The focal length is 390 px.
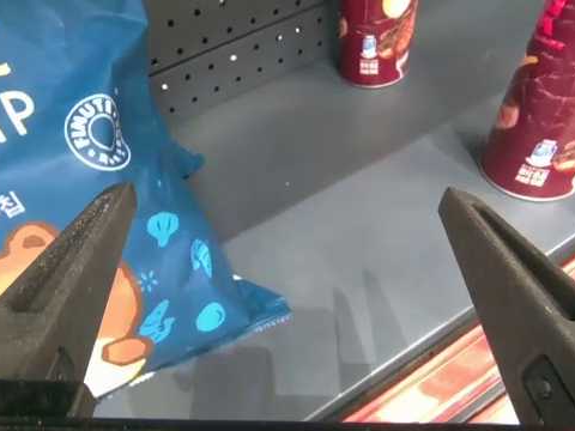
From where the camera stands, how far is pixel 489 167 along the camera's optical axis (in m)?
0.297

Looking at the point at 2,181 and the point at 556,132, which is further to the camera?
the point at 556,132

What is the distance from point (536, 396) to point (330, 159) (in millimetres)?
266

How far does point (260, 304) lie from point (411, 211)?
13.4 cm

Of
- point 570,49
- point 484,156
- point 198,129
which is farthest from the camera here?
point 198,129

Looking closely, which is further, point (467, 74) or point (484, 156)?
point (467, 74)

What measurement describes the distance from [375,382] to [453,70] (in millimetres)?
315

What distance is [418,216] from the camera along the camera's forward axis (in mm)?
296

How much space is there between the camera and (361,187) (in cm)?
31.6

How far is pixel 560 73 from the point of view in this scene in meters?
0.221

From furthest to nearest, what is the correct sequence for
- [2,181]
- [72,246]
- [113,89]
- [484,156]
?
[484,156]
[113,89]
[2,181]
[72,246]

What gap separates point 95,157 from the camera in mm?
161

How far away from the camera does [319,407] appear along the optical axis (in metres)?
0.218

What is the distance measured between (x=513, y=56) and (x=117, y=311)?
43.0 cm

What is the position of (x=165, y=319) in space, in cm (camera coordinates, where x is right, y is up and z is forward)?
(-6.1, -5.2, 19.1)

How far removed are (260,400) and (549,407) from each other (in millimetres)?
169

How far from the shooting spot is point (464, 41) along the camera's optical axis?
42.8 cm

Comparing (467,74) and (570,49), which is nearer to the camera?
(570,49)

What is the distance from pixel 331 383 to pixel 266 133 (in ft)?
0.737

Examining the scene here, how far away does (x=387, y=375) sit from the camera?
229 mm

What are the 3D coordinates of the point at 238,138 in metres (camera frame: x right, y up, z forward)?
(-0.045, 0.072, 0.360)

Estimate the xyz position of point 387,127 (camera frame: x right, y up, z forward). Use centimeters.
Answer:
(8.8, 7.8, 35.6)

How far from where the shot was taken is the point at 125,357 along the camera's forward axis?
0.613ft
